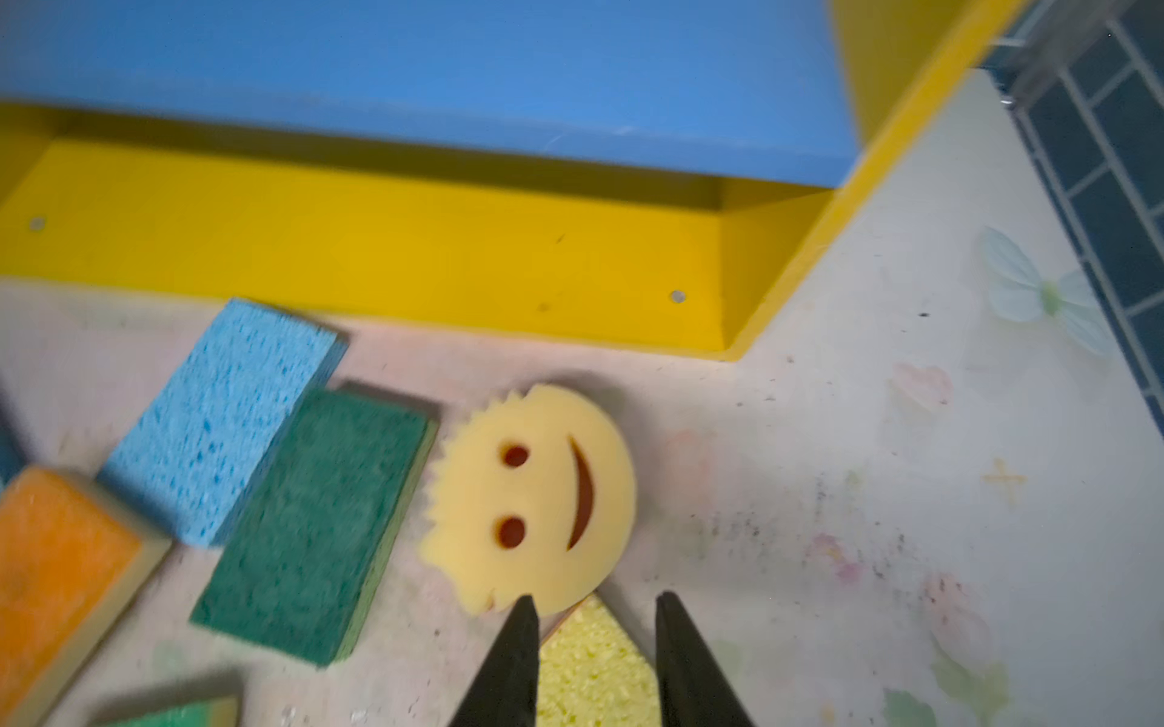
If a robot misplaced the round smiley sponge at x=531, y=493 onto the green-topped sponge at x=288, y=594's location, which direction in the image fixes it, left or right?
right
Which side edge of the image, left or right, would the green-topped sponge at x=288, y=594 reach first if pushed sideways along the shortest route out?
left
